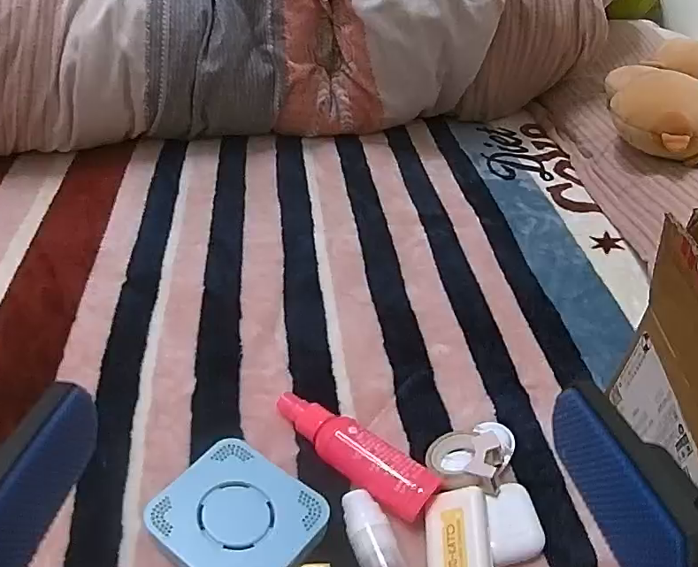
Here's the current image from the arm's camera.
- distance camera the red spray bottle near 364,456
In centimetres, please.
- 31.0 cm from the camera.
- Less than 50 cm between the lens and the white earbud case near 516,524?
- Yes
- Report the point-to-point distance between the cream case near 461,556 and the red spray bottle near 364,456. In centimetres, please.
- Approximately 8.3 cm.
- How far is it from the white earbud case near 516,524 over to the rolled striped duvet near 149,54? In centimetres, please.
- That's roughly 53.7 cm.
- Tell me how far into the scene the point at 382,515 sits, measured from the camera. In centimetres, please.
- 29.1 cm, roughly.
